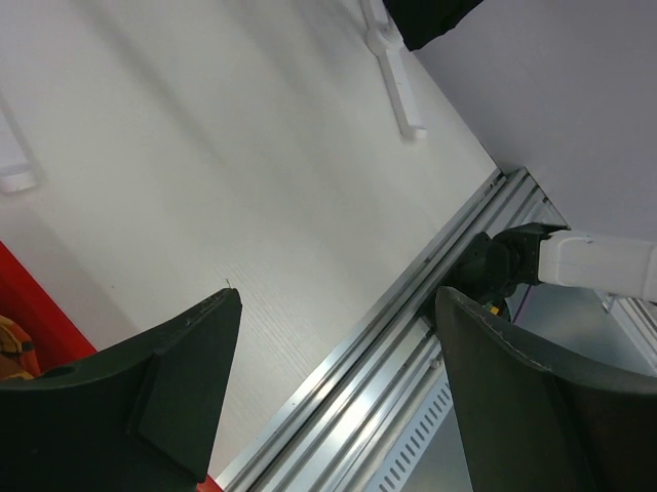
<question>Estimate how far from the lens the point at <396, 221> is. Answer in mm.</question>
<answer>About 570 mm.</answer>
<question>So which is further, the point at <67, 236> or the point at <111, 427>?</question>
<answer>The point at <67, 236>.</answer>
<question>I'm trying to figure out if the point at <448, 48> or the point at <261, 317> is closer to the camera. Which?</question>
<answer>The point at <261, 317>.</answer>
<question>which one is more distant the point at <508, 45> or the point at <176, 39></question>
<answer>The point at <508, 45>.</answer>
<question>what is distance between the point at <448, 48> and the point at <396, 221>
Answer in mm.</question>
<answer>About 375 mm.</answer>
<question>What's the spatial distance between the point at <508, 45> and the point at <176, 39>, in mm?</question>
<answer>About 518 mm.</answer>
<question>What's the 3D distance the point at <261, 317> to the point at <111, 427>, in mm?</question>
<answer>About 372 mm.</answer>
